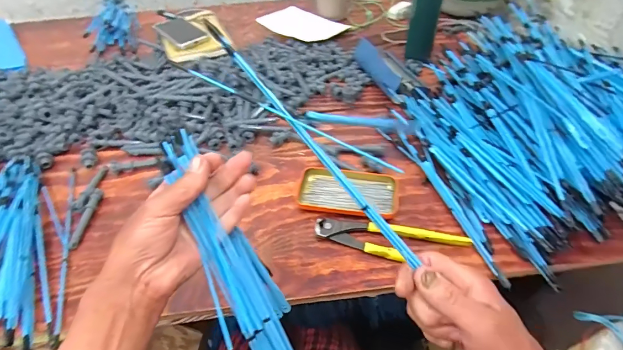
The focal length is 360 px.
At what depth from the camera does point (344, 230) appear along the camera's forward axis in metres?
0.487

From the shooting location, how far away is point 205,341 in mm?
941

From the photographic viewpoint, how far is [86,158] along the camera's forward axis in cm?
60.2

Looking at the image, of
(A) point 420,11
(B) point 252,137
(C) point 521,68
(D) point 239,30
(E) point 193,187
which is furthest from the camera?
(D) point 239,30

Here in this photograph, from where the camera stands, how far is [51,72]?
2.487ft

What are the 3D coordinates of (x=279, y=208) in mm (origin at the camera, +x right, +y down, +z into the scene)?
(-47, 50, 529)

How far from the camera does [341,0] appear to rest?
38.97 inches

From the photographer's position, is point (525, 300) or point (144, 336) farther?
point (525, 300)

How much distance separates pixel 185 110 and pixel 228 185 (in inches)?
15.41

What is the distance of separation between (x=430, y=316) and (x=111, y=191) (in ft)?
1.636

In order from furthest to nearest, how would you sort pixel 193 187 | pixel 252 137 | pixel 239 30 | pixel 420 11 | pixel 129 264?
pixel 239 30 > pixel 420 11 > pixel 252 137 > pixel 193 187 > pixel 129 264

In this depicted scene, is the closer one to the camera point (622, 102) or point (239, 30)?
point (622, 102)

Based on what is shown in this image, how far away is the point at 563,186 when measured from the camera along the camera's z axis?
18.02 inches

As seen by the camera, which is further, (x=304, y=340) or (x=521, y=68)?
(x=304, y=340)

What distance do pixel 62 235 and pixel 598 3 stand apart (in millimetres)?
1104

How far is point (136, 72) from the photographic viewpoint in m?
0.776

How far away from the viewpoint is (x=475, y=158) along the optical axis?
1.767 feet

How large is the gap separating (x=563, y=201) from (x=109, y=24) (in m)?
1.069

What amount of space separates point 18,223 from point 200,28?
59.1cm

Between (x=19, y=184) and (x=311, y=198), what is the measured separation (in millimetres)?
434

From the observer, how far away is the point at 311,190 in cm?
54.3

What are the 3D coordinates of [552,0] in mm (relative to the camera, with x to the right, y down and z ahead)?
(586, -424, 868)

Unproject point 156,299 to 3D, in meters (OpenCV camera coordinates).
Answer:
(-0.124, 0.100, 0.285)
